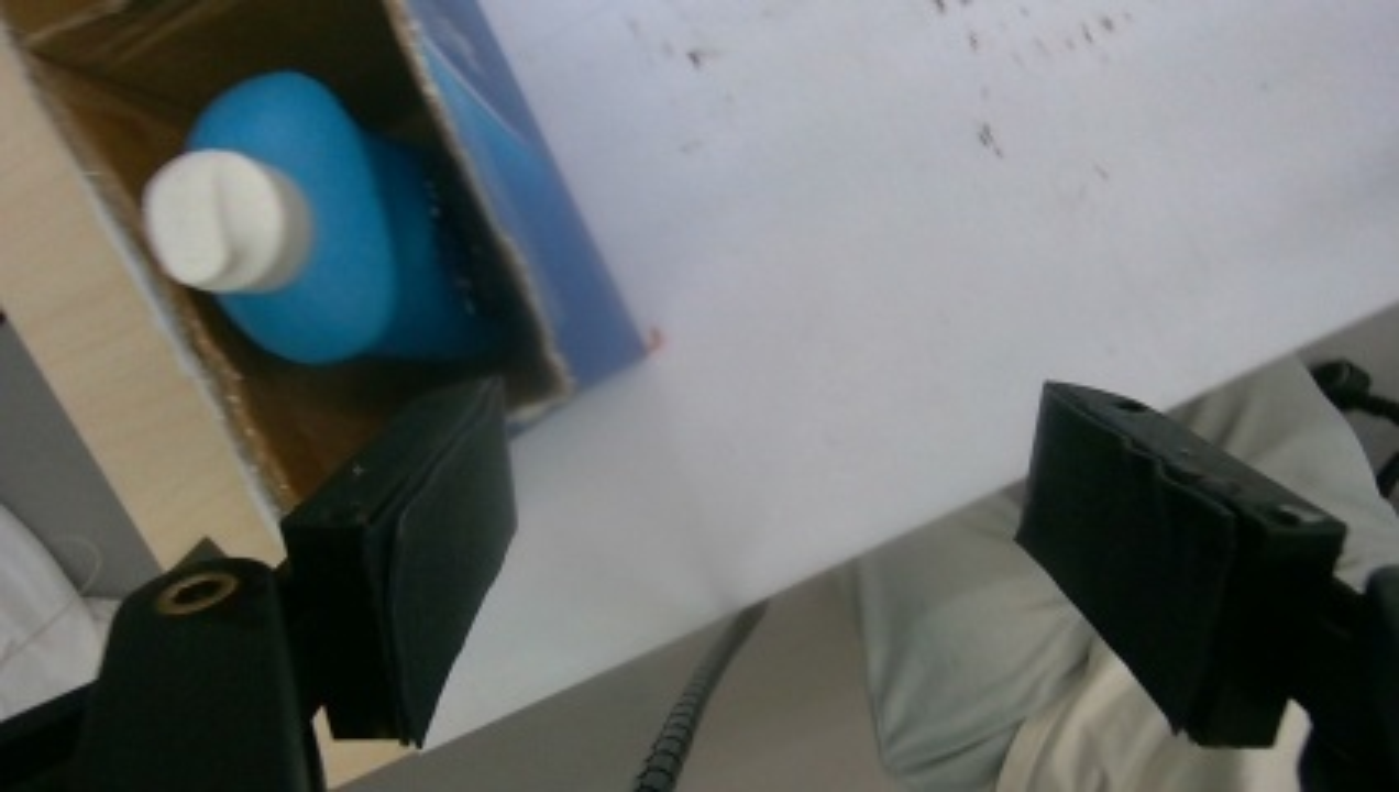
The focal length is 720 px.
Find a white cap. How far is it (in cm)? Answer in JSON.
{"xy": [226, 209], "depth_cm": 15.9}
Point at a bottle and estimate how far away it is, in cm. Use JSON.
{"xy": [295, 226], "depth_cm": 17.1}
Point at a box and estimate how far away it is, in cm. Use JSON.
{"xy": [133, 61], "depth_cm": 21.3}
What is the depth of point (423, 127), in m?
0.323
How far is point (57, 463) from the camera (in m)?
1.081
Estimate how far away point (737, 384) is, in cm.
36.2
